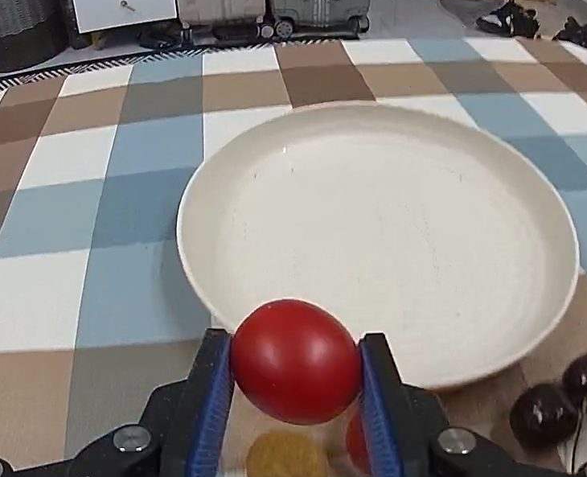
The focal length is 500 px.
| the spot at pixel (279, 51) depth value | 51.6 cm |
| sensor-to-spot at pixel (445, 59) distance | 50.7 cm |
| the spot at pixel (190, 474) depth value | 7.3 cm |
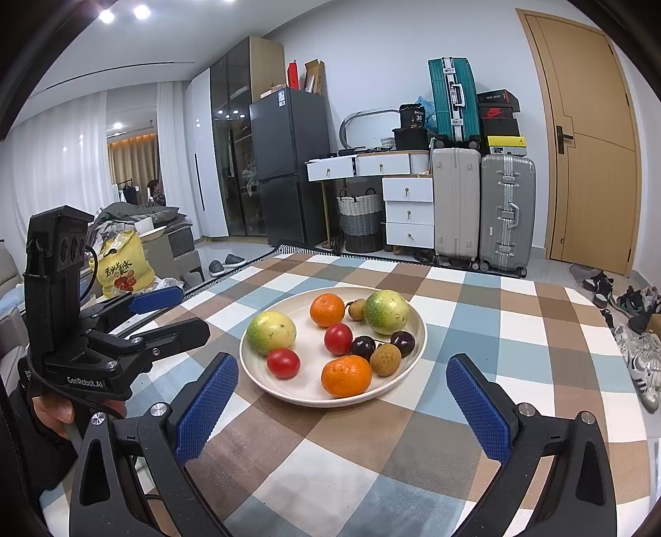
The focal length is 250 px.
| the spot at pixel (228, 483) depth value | 14.7 cm |
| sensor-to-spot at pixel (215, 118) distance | 261.9 cm |
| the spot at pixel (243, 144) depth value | 258.8 cm |
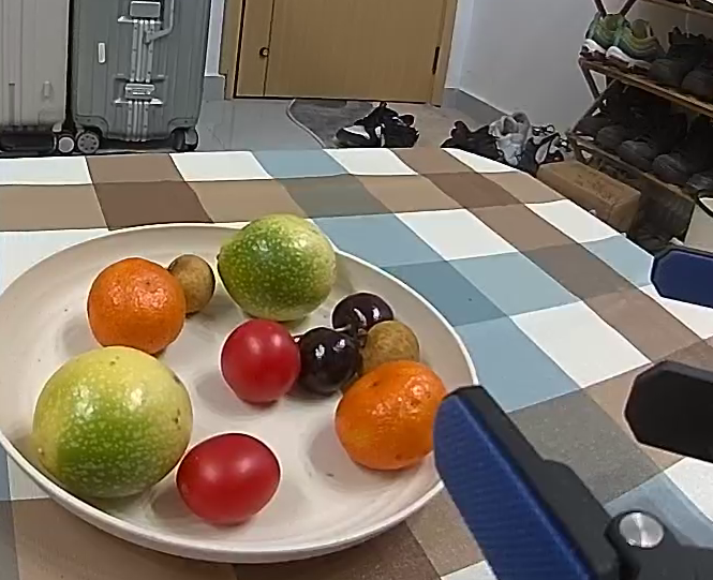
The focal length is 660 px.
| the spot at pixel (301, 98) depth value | 283.1 cm |
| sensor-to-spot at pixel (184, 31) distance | 172.6 cm |
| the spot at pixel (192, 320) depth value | 36.2 cm |
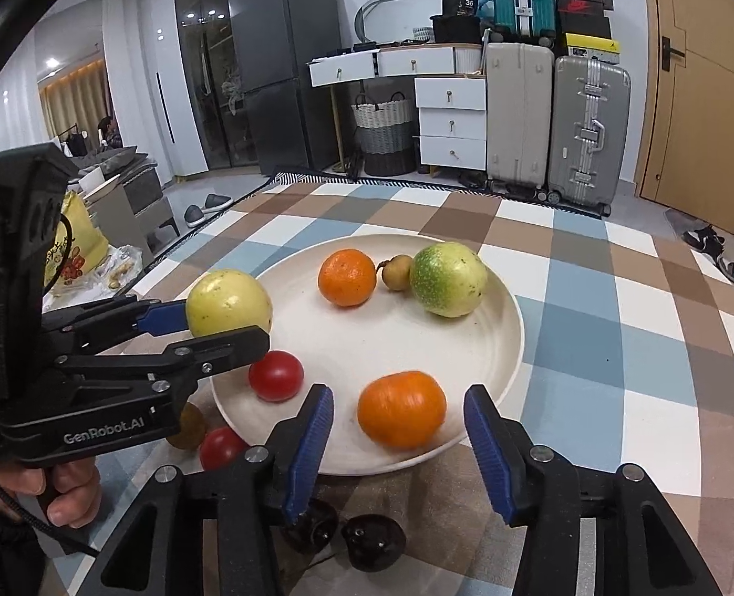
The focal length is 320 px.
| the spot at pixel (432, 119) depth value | 160.5 cm |
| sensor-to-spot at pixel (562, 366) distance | 19.2 cm |
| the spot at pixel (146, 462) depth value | 17.6 cm |
